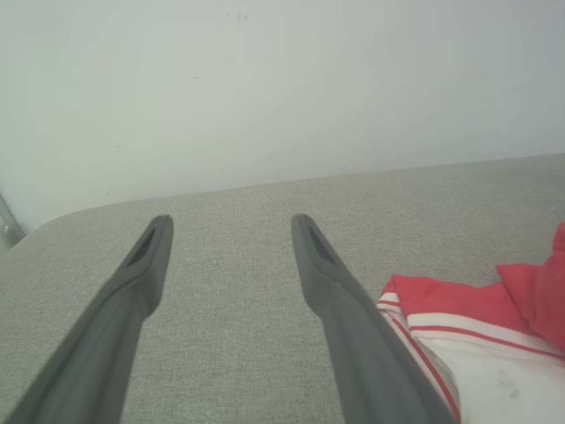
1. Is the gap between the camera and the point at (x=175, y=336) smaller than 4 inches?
No
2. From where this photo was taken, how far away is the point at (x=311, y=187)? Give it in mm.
Roughly 460 millimetres.
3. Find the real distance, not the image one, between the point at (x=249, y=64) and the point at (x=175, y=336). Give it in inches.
roughly 20.0 inches
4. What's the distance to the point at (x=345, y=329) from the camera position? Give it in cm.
About 7.0 centimetres.
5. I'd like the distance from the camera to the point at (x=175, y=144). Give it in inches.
It's roughly 25.2 inches from the lens.
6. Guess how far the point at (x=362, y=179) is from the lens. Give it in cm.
Roughly 46.8 centimetres.
